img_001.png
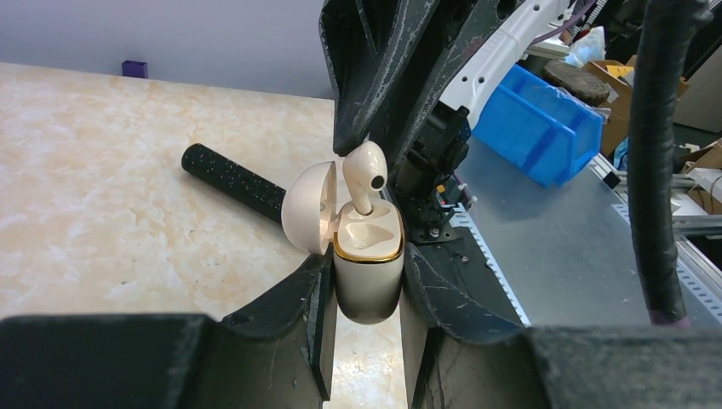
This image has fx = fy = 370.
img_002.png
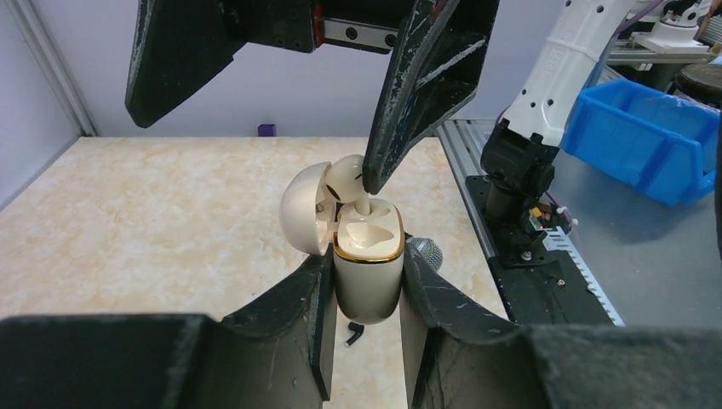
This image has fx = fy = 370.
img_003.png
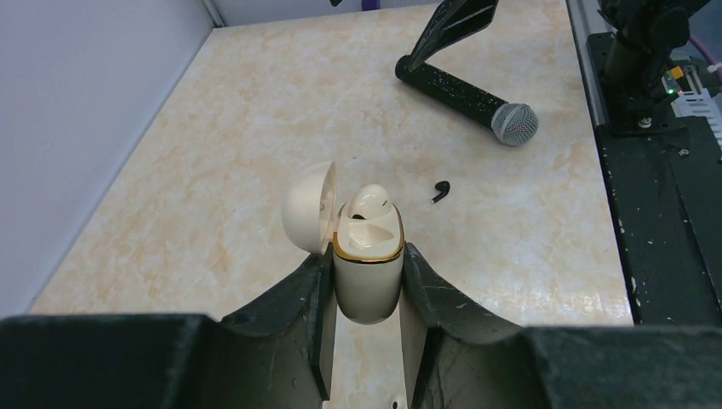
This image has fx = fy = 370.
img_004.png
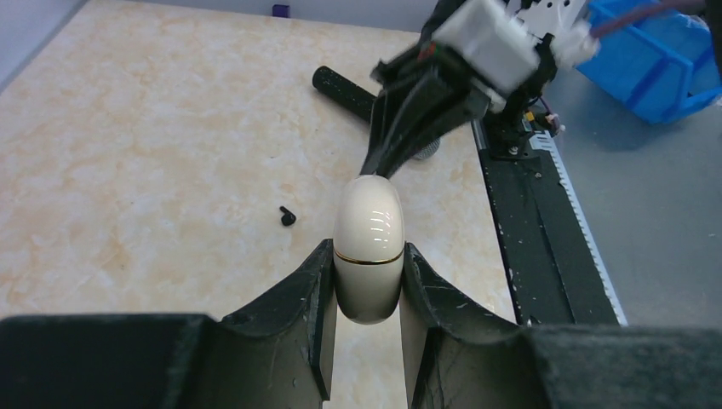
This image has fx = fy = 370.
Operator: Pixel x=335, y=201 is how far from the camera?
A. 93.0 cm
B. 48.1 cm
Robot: B
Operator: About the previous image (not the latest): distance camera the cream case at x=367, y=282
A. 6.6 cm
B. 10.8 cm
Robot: B
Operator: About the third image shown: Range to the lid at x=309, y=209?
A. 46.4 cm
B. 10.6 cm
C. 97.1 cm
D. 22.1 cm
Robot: B
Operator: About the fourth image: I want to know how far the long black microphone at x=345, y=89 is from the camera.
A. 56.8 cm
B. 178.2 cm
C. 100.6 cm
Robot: A
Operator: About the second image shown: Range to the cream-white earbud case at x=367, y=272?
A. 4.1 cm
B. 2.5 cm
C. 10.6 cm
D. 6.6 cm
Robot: C
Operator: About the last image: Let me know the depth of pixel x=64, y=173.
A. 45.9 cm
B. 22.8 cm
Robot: A
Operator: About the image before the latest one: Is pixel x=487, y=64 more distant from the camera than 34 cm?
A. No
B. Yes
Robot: B
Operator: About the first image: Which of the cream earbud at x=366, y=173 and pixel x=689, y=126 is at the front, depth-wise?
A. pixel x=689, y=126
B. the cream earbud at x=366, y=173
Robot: B
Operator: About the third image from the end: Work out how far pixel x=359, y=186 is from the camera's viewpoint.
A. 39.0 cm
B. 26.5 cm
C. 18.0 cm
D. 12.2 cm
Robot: D
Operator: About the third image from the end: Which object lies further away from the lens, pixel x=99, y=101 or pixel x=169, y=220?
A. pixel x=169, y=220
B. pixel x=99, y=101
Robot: B
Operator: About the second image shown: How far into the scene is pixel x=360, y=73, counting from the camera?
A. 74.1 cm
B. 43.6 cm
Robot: A
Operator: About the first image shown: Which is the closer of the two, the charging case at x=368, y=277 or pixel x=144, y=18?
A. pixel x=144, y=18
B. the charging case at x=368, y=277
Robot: B
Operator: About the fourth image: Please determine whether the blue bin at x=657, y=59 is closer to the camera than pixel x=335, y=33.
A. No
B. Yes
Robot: B
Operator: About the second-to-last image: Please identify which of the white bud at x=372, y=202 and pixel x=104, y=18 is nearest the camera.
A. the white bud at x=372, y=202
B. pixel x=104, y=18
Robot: A
